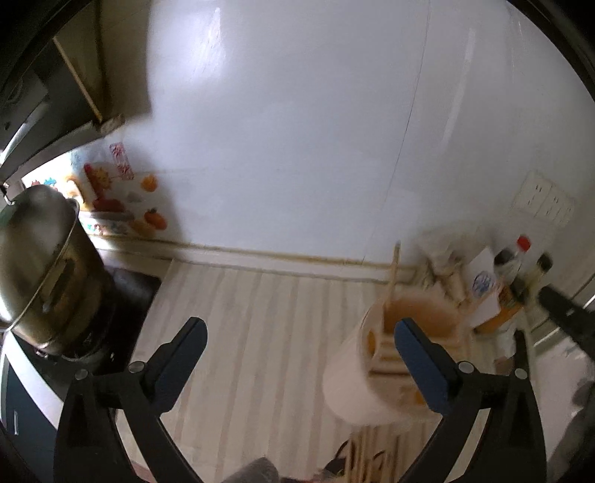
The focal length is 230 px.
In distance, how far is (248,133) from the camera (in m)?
0.270

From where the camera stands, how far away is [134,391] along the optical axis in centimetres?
4.8

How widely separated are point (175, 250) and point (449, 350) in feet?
1.764

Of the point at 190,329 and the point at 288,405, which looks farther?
the point at 288,405

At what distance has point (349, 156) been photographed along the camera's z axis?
11.14 inches

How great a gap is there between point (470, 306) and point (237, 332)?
41.5cm

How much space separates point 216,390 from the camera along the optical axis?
1.031ft

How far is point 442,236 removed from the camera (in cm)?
34.7

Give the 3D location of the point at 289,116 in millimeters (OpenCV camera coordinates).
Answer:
(-11, -171, 248)

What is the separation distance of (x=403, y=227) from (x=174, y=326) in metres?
0.466

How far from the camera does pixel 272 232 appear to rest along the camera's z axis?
0.411 meters

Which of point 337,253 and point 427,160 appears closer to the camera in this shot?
point 427,160

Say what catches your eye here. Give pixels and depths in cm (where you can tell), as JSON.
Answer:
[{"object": "holder", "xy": [357, 375], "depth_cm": 17.8}, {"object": "steel pot", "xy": [41, 267]}]

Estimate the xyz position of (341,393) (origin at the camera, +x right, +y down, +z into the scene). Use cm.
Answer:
(5.1, 16.9, 23.1)

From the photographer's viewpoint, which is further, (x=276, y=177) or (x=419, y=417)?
(x=276, y=177)

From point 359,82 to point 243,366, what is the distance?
0.450 meters

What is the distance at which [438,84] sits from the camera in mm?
178

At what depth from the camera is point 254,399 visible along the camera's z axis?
310 mm
